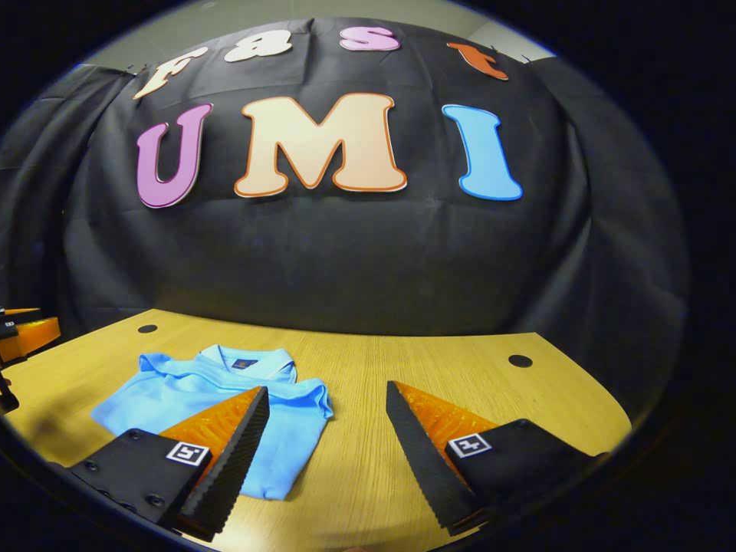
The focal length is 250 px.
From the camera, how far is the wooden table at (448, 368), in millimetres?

about 407 millimetres

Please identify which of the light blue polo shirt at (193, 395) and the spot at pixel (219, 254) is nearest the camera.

the light blue polo shirt at (193, 395)

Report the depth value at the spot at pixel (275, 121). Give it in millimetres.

about 427 millimetres

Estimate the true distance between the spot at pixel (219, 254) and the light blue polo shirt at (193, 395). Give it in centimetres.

about 35.6 centimetres

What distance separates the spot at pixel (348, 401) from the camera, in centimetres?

about 30.6 centimetres

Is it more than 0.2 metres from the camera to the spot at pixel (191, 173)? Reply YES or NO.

YES

